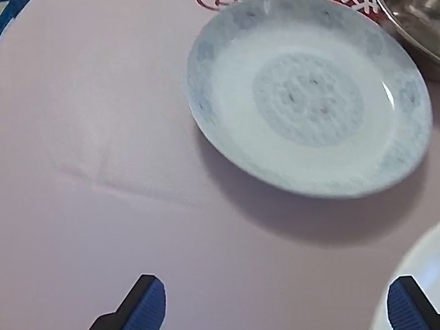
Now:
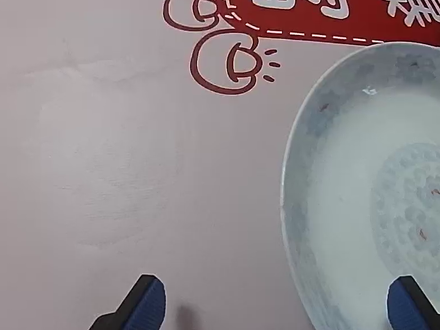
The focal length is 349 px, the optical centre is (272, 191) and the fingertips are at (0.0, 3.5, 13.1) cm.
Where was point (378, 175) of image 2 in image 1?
[274, 59]
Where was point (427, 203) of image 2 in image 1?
[303, 84]
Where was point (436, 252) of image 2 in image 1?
[298, 111]
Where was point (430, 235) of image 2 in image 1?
[298, 101]
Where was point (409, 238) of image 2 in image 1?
[280, 95]
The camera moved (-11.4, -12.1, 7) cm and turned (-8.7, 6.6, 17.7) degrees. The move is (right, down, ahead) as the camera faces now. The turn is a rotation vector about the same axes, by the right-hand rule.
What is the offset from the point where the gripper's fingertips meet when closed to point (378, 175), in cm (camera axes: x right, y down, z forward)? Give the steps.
Same point in image 1: (274, 59)
Lens distortion: small
Without the rotation = (274, 59) rotated by (8.7, -6.6, -17.7) degrees = (180, 6)
Parallax in x = 180 - 378 = -198 px
Pixels from centre = 180 - 272 = -92 px
Depth = (focal length * move right - pixels from centre * move ahead) / parallax = (349 * (-11.4) - (-92) * 7) / (-198) = (-3978.6 - (-644)) / (-198) = -3334.6 / (-198) = 16.8 cm
Right of the camera ~ 5.3 cm
Down from the camera ~ -0.8 cm
From the fingertips = (right, down, depth) - fingertips = (5.3, -0.8, 16.8) - (0.0, 3.5, 13.1) = (5.3, -4.3, 3.7) cm
Between the fingers? no
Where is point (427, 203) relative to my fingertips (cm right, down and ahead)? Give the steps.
Same point in image 1: (303, 84)
Lens distortion: noticeable, but triangulation still works here
Without the rotation = (303, 84) rotated by (8.7, -6.6, -17.7) degrees = (219, 25)
Parallax in x = 219 - 427 = -208 px
Pixels from centre = 219 - 272 = -53 px
Depth = (focal length * move right - pixels from centre * move ahead) / parallax = (349 * (-11.4) - (-53) * 7) / (-208) = (-3978.6 - (-371)) / (-208) = -3607.6 / (-208) = 17.3 cm
Right of the camera ~ 8.3 cm
Down from the camera ~ 0.7 cm
From the fingertips = (right, down, depth) - fingertips = (8.3, 0.7, 17.3) - (0.0, 3.5, 13.1) = (8.3, -2.8, 4.2) cm
Between the fingers? no
